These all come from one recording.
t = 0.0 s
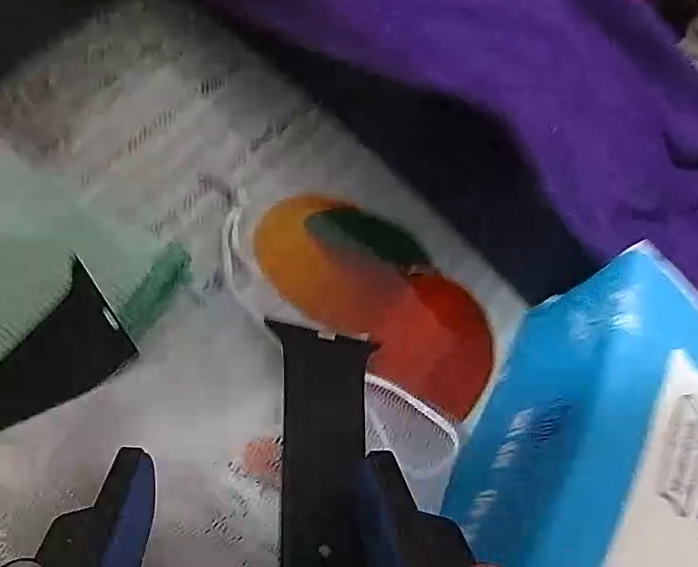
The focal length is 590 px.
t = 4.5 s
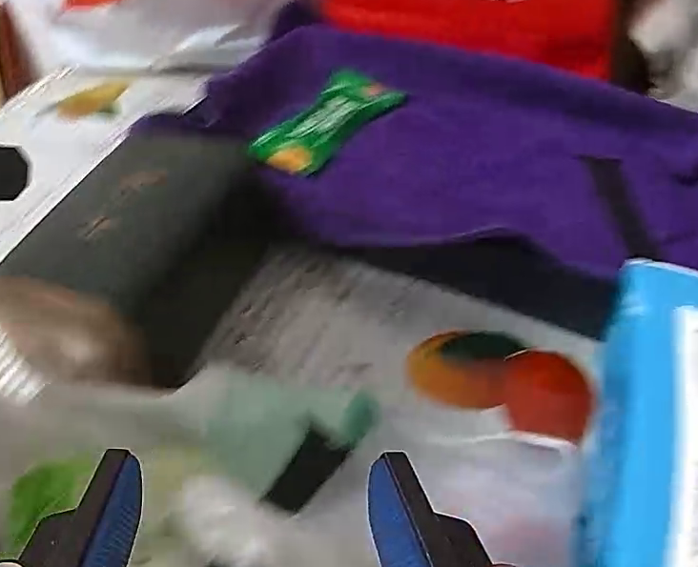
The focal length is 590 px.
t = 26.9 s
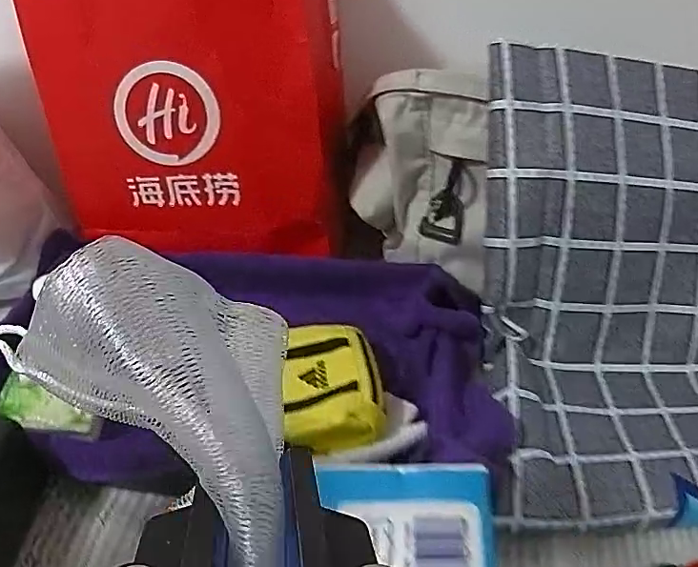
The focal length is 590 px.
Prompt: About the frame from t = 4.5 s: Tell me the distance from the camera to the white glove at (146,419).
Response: Close to 7.5 inches.

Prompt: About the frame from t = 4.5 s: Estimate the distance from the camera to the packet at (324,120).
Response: Roughly 15.0 inches.

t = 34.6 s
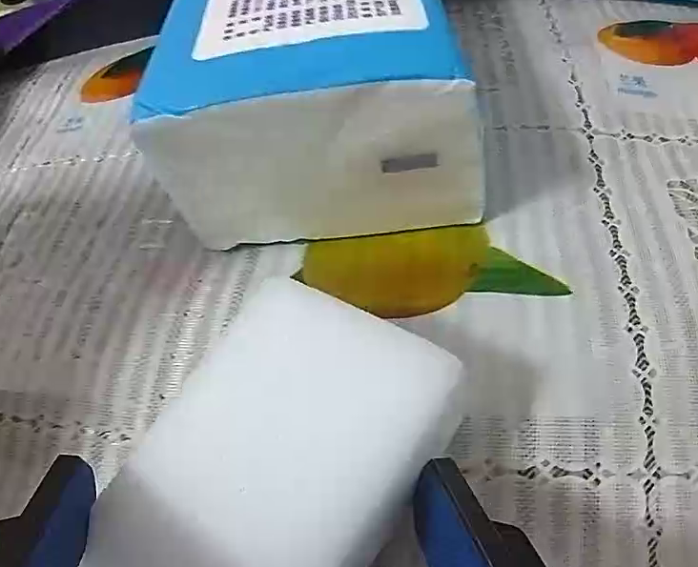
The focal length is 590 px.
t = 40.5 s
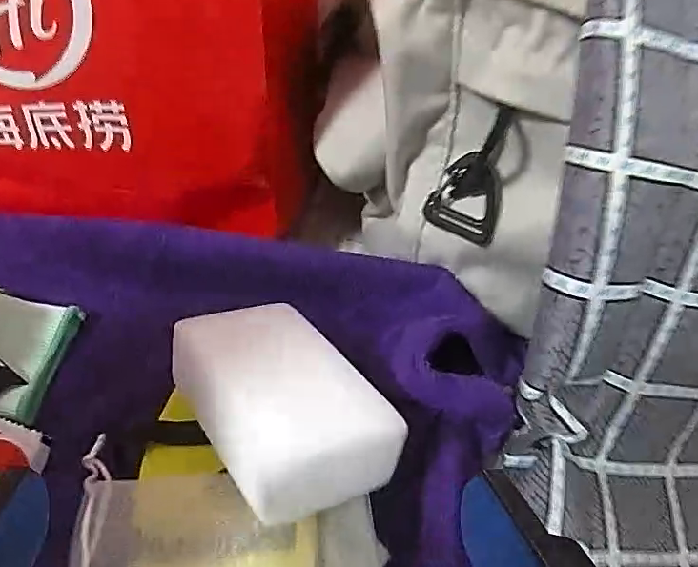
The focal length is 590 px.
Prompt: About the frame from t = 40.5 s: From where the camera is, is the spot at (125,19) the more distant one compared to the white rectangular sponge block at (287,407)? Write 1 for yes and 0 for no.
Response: 1

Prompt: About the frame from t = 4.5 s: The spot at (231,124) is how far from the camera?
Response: Its depth is about 14.1 inches.

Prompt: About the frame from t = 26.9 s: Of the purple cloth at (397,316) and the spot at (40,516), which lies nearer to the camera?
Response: The spot at (40,516) is closer to the camera.

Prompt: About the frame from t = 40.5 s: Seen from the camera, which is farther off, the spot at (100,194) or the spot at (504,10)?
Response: The spot at (100,194) is further.

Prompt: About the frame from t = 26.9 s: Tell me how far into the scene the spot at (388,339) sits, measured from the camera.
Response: It's about 16.8 inches away.

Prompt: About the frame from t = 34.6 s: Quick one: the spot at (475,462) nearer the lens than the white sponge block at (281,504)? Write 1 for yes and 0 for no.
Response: 0

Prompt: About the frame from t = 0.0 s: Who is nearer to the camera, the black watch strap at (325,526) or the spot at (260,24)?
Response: The black watch strap at (325,526), I think.

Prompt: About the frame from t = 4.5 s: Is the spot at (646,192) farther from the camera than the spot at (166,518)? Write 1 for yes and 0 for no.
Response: 1

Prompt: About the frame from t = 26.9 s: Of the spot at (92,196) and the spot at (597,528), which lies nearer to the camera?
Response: Should be the spot at (597,528).

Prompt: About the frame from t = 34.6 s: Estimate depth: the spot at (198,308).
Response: It's roughly 6.6 inches from the lens.

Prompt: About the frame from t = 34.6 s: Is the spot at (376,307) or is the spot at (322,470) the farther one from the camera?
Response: It's the spot at (376,307).

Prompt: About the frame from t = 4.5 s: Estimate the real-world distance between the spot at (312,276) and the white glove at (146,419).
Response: Straight line: 4.8 inches.

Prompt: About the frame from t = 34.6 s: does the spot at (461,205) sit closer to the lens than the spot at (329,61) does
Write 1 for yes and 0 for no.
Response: 0

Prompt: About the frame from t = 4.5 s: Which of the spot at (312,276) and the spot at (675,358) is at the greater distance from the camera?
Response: The spot at (312,276) is further away.

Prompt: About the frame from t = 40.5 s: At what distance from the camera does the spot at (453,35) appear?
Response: It's roughly 8.7 inches from the lens.

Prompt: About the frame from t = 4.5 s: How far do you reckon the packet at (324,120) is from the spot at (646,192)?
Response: roughly 8.4 inches

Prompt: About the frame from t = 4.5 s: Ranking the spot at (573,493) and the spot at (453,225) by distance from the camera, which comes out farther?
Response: It would be the spot at (453,225).

